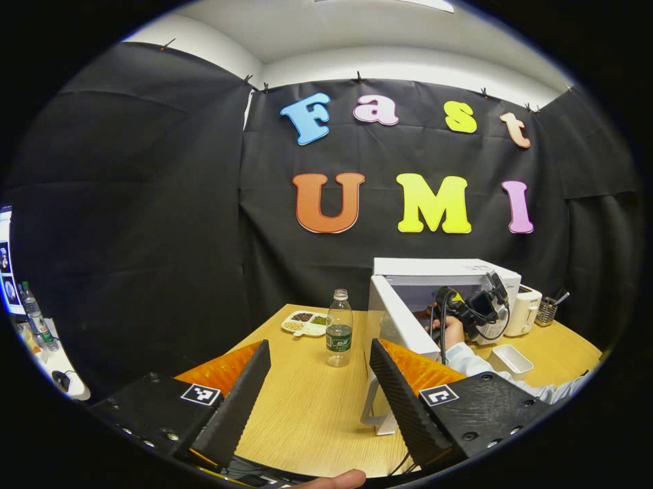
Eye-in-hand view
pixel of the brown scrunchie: Not in frame.
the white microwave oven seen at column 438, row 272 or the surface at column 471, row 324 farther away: The white microwave oven seen at column 438, row 272.
